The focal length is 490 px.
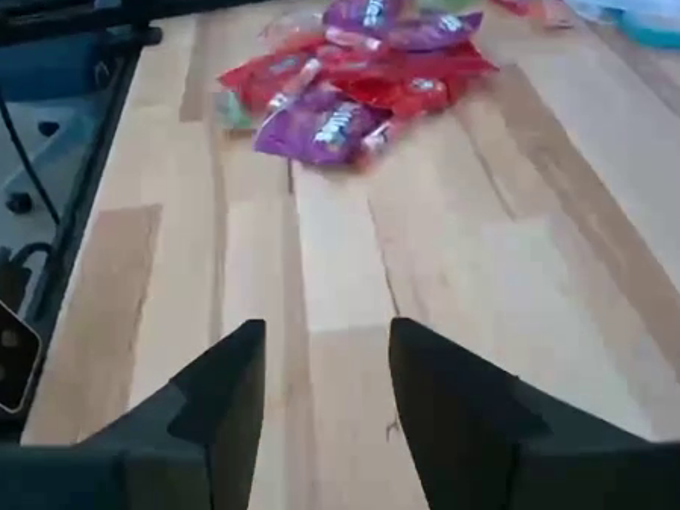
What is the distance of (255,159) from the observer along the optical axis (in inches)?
13.41

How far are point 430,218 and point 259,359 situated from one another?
220 millimetres

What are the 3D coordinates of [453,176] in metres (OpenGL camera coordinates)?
(0.069, 0.049, -0.314)

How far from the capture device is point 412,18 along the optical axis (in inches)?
16.61

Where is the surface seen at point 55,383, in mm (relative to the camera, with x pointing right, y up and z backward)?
(-145, -66, -235)

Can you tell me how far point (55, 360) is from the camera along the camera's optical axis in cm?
24.3

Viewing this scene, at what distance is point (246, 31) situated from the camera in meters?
0.470

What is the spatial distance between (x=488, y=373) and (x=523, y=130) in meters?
0.293

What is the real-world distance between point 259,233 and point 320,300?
63 mm

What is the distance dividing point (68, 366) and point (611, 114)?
1.197ft

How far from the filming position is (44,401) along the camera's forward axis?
22.8cm

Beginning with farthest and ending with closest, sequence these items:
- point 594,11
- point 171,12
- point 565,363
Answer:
point 171,12
point 594,11
point 565,363

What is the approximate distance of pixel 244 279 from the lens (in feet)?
0.892

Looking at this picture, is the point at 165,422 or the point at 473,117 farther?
the point at 473,117

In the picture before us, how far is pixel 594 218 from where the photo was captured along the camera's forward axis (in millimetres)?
284

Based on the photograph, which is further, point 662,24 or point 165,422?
point 662,24

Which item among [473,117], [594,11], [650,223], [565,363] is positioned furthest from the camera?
[594,11]

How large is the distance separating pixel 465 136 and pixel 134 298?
236 mm

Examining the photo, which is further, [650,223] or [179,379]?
[650,223]

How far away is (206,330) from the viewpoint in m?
0.251

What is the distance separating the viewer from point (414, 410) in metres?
0.092

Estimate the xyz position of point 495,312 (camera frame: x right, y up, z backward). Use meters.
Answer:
(0.075, -0.028, -0.249)

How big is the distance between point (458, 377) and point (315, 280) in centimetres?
19.3
